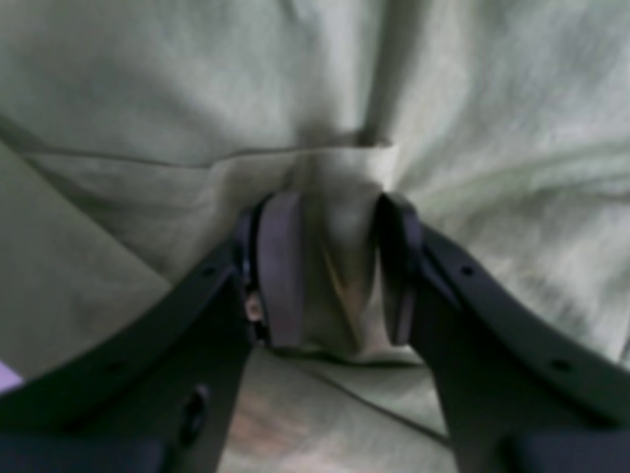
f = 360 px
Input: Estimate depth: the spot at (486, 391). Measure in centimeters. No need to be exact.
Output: I'd estimate 6 cm.
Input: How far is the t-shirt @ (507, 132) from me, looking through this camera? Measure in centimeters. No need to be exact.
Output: 11 cm.
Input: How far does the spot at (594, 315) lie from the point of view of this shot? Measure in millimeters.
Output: 116 mm, roughly.
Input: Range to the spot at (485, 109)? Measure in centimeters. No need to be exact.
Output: Its depth is about 11 cm.
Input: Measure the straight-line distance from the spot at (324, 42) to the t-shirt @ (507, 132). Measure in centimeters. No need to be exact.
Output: About 7 cm.
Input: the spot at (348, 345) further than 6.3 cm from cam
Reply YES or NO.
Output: YES.
